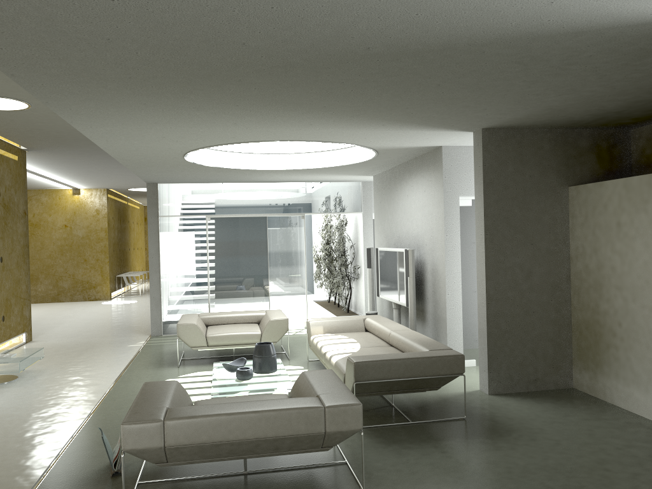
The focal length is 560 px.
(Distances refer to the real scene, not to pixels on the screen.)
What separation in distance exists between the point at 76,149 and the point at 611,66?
8757mm

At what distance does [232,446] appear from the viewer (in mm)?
3491

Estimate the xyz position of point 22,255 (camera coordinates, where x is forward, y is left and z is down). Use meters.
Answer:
(9.50, 5.11, 0.18)

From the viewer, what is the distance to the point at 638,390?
4967 millimetres

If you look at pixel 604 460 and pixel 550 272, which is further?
pixel 550 272

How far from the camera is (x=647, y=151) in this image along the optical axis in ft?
19.0

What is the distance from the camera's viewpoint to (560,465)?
3938 millimetres

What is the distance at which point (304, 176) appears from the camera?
9.63 m

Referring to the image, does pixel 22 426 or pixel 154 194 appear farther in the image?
pixel 154 194

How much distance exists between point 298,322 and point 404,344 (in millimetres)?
4833

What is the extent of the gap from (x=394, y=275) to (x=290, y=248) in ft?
9.49

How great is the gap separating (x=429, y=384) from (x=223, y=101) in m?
2.99

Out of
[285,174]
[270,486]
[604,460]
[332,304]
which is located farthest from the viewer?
[332,304]

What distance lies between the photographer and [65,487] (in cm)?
381

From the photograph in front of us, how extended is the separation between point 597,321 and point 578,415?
99 centimetres

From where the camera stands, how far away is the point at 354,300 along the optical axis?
11476mm

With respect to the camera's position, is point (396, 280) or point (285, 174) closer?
point (396, 280)

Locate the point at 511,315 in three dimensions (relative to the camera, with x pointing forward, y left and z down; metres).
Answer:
(5.77, -1.90, 0.73)

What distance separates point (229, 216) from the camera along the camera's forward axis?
10.1 m

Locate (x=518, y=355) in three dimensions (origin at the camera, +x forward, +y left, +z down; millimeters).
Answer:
(5790, -1975, 1139)

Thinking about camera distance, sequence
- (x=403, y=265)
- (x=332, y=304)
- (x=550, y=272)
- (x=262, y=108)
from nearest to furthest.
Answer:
(x=262, y=108) < (x=550, y=272) < (x=403, y=265) < (x=332, y=304)

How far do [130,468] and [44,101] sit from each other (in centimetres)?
277

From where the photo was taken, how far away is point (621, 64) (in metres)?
3.65
